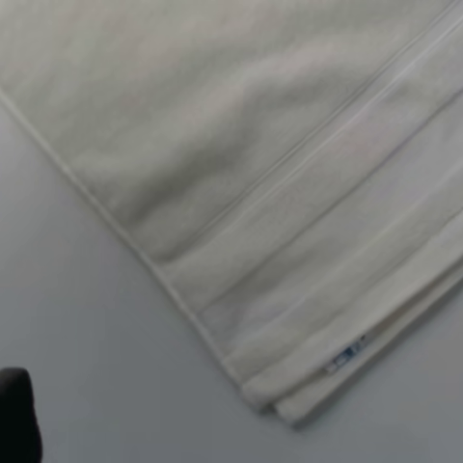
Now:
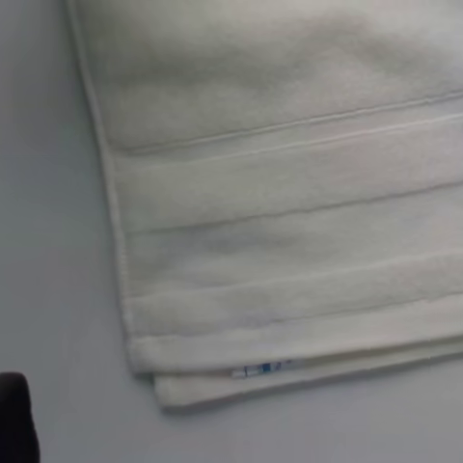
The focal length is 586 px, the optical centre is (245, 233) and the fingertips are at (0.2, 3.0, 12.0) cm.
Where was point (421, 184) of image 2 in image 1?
[377, 160]
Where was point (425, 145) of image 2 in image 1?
[363, 132]
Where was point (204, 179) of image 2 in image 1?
[228, 246]
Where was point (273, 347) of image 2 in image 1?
[345, 334]
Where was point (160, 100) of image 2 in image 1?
[170, 213]
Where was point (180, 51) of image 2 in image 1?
[165, 175]
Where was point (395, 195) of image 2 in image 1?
[365, 178]
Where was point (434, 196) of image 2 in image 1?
[392, 162]
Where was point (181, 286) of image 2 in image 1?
[255, 327]
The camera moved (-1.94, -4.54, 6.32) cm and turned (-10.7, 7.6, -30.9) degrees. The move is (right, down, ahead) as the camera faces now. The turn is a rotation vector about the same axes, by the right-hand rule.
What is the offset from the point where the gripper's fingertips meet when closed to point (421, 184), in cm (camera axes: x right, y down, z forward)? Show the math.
Same point in image 1: (377, 160)
Lens distortion: small
Corrected for the turn = (377, 160) rotated by (10.7, -7.6, 30.9) degrees = (351, 113)
Parallax in y = 113 - 184 = -71 px
Pixels from centre = 113 - 233 = -120 px
Depth = (focal length * move down - pixels from centre * move ahead) / parallax = (586 * (-4.54) - (-120) * 6.32) / (-71) = (-2660.44 - (-758.4)) / (-71) = -1902.04 / (-71) = 26.8 cm
Right of the camera = (x - centre x) * depth / focal length = (421 - 245) * 26.8 / 586 = 8.0 cm
Down from the camera = (y - centre y) * depth / focal length = (184 - 233) * 26.8 / 586 = -2.2 cm
Offset = (right, down, depth) - fingertips = (8.0, -2.2, 26.8) - (0.2, 3.0, 12.0) = (7.8, -5.2, 14.8) cm
Is that point where the fingertips would close? no
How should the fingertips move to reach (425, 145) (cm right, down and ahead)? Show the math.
Same point in image 1: (363, 132)
Lens distortion: small
Corrected for the turn = (363, 132) rotated by (10.7, -7.6, 30.9) degrees = (355, 81)
Parallax in x = 355 - 425 = -70 px
Pixels from centre = 355 - 245 = 110 px
Depth = (focal length * move right - pixels from centre * move ahead) / parallax = (586 * (-1.94) - 110 * 6.32) / (-70) = (-1136.84 - 695.2) / (-70) = -1832.04 / (-70) = 26.2 cm
Right of the camera = (x - centre x) * depth / focal length = (425 - 245) * 26.2 / 586 = 8.0 cm
Down from the camera = (y - centre y) * depth / focal length = (145 - 233) * 26.2 / 586 = -3.9 cm
Offset = (right, down, depth) - fingertips = (8.0, -3.9, 26.2) - (0.2, 3.0, 12.0) = (7.8, -6.9, 14.2) cm
Is that point where the fingertips would close? no
